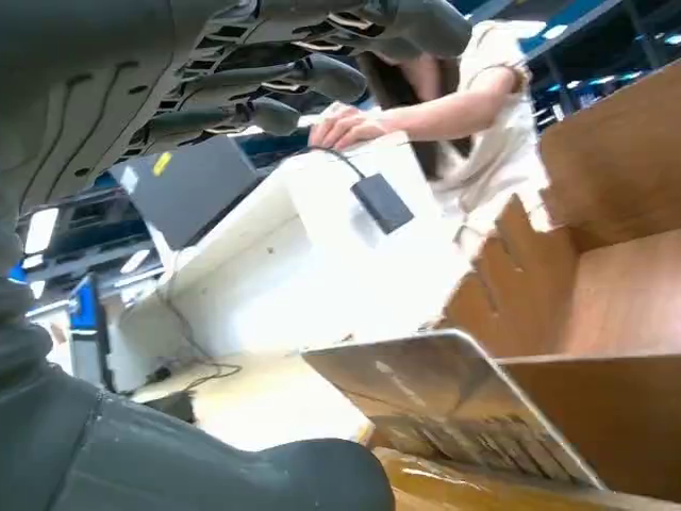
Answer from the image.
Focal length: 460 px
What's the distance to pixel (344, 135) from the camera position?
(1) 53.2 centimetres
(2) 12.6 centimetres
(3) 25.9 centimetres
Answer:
1
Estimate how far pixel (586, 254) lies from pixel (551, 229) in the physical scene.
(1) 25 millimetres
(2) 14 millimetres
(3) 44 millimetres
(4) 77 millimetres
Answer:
1
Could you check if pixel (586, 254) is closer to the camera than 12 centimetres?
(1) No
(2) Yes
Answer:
1
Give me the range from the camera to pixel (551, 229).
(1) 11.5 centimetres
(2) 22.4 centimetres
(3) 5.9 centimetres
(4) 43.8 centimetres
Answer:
2
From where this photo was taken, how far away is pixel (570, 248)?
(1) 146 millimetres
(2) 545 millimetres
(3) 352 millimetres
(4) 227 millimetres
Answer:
4
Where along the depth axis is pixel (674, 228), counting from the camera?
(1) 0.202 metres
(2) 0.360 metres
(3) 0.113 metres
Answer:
1
